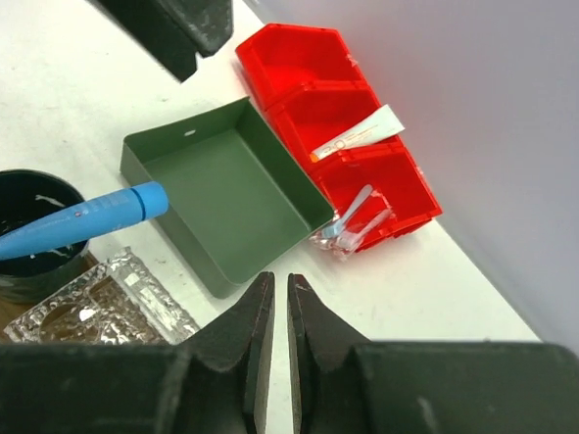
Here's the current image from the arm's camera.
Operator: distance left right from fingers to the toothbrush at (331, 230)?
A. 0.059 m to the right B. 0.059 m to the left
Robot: A
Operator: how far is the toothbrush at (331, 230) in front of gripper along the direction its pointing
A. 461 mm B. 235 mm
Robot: B
